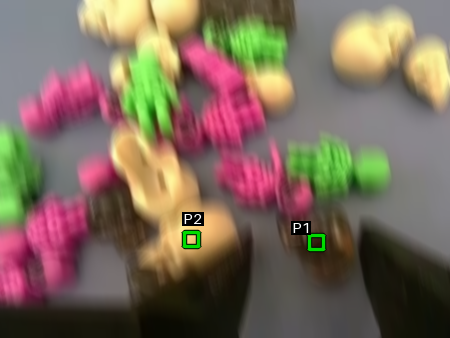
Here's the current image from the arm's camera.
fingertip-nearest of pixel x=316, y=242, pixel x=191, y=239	Pixel x=316, y=242
